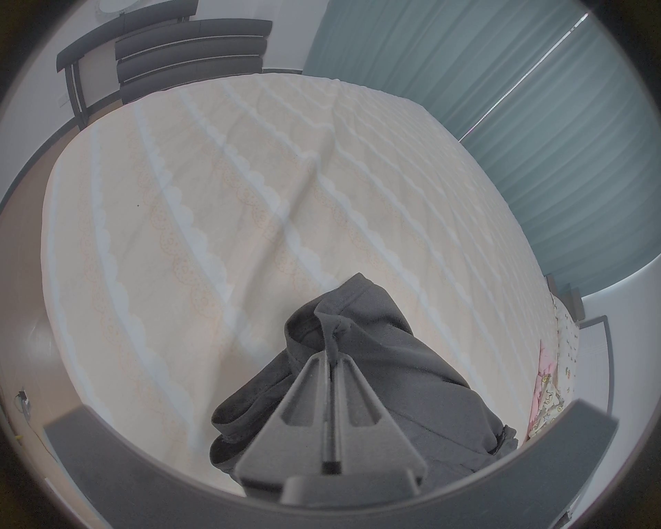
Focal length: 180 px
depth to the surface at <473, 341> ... 0.203 metres
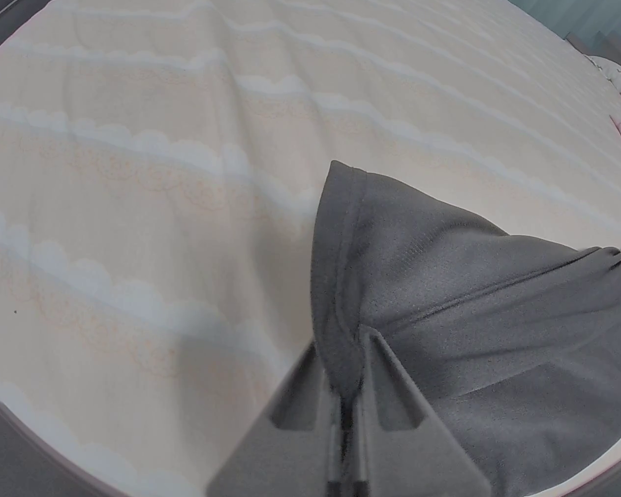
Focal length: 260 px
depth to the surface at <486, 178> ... 0.162 metres
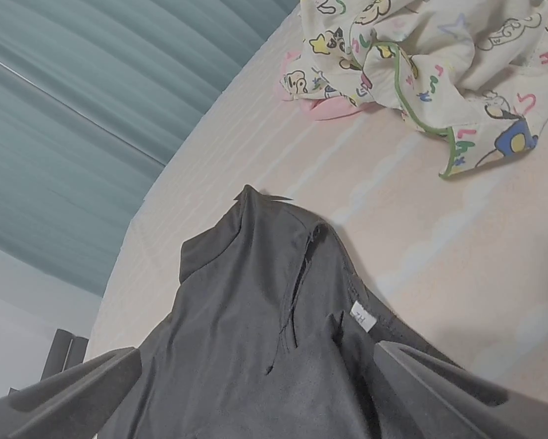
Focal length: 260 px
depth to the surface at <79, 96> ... 1.224 metres
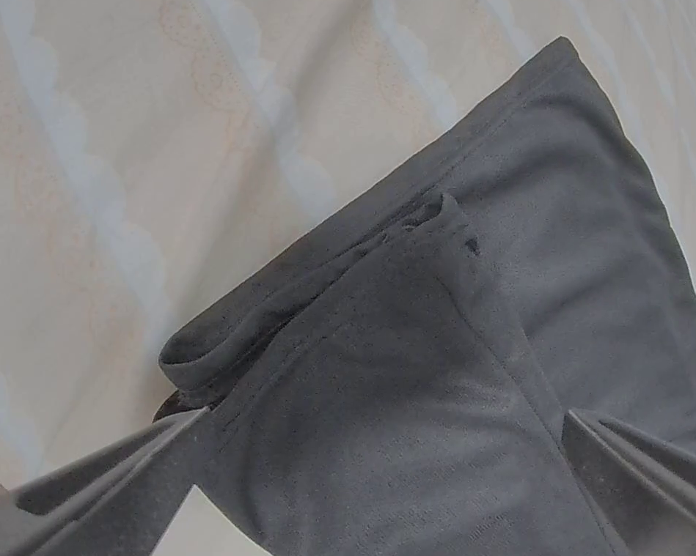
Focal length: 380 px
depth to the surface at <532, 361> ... 0.174 metres
